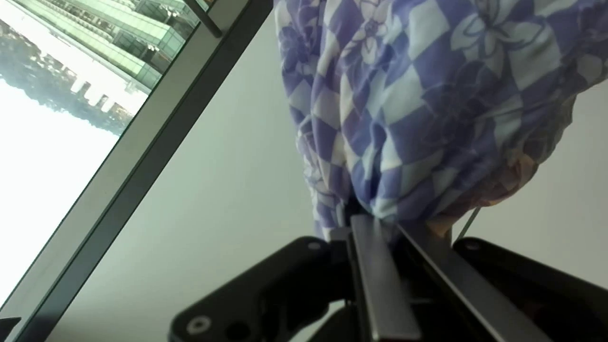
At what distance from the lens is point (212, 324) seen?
0.082 metres

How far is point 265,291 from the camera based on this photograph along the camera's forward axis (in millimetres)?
95

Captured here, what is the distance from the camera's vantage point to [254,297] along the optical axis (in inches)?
3.62

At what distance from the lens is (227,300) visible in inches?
3.60

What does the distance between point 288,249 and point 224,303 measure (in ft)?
0.102

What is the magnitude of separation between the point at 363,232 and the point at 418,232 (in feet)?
0.064

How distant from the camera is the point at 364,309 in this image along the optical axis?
84mm

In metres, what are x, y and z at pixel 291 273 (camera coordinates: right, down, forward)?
(-0.004, 0.030, 0.104)

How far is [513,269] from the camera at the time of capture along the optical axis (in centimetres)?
10.9

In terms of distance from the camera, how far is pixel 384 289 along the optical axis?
0.090m

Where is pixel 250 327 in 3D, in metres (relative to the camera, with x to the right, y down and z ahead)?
(-0.013, 0.037, 0.083)

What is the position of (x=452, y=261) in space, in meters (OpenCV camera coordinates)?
(0.044, 0.027, 0.105)

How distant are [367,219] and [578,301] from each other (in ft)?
0.232

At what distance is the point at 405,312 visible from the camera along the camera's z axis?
0.079 m

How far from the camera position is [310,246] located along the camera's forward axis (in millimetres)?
117

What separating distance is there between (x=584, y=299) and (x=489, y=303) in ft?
0.111
